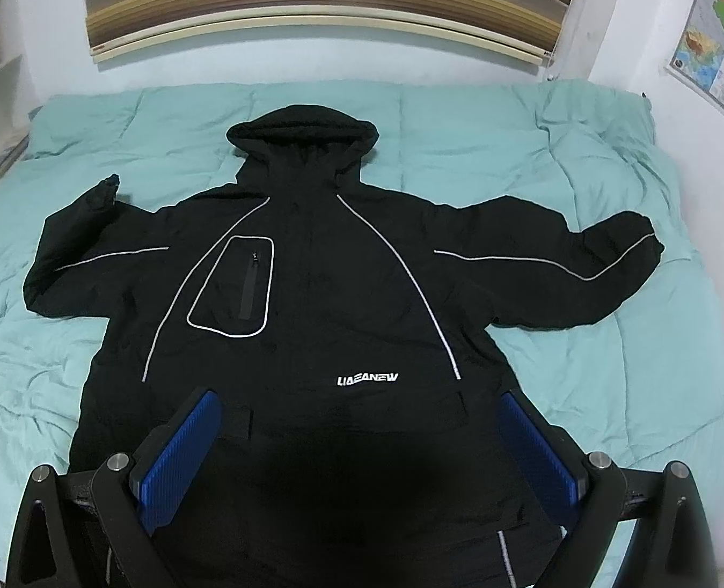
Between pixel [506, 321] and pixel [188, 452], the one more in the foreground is pixel [188, 452].
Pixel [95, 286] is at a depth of 14.2 inches.
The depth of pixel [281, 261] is 18.1 inches.
